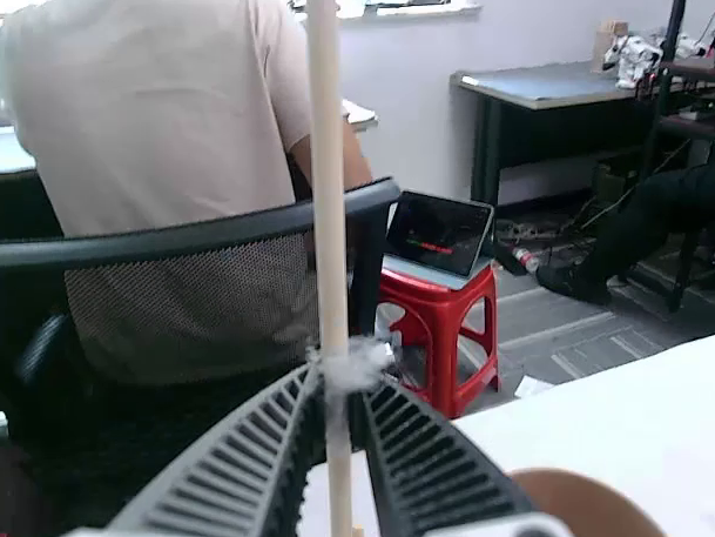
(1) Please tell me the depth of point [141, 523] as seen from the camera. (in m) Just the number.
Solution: 0.079
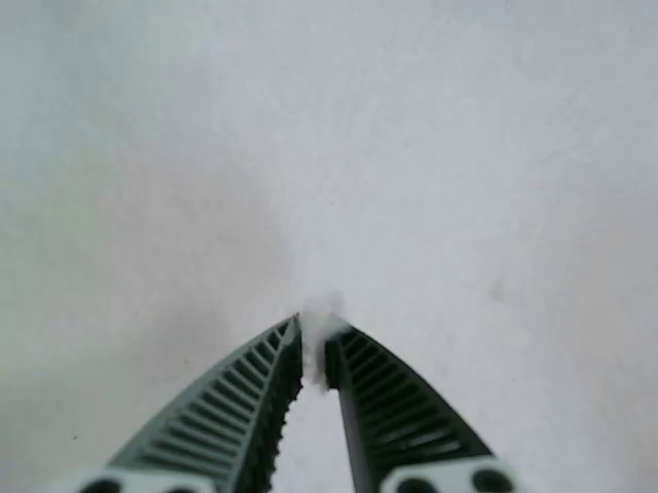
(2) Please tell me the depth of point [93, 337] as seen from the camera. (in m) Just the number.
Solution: 0.136
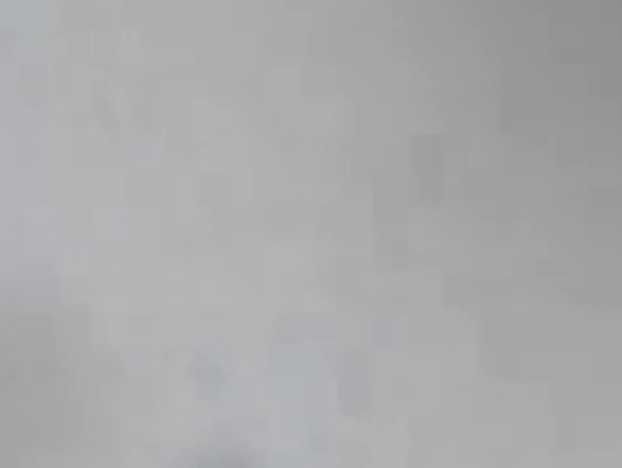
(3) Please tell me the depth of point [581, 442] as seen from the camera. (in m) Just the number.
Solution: 0.167
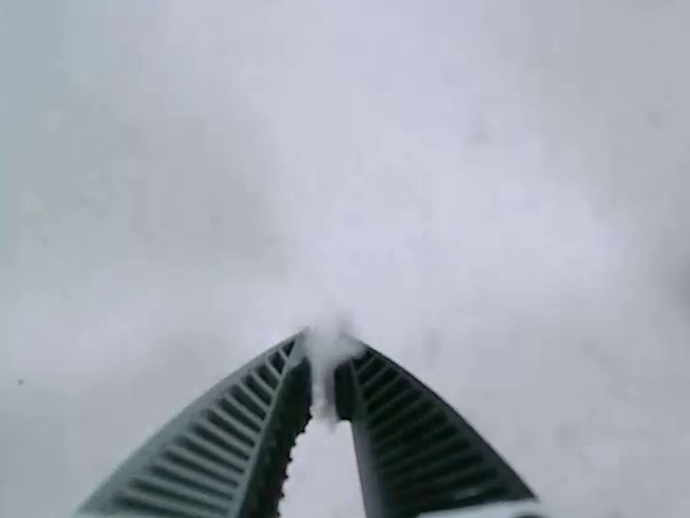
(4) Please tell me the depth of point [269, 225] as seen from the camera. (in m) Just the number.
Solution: 0.140
